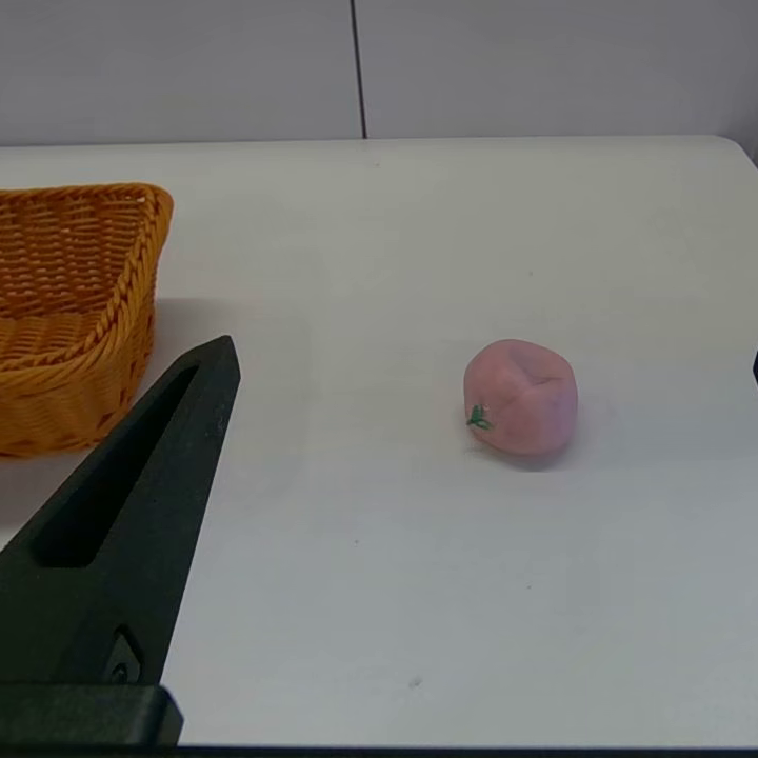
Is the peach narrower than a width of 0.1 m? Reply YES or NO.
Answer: YES
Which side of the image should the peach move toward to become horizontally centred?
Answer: left
